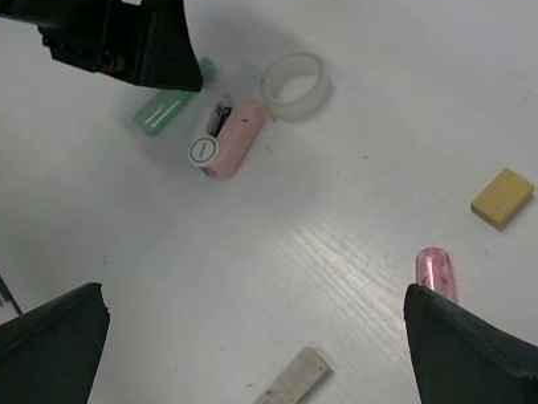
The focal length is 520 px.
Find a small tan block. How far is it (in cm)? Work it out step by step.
Position in the image: (508, 194)
Endpoints: (482, 219), (523, 178)
Span in the image = sqrt((523 - 482)**2 + (219 - 178)**2) = 58 px
Actual span ~ 3.6 cm
Depth = focal length * actual span / span in the image = 520 * 3.6 / 58 = 32.3 cm
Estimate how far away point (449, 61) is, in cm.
38.0
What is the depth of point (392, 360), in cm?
32.3
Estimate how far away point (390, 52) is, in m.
0.400
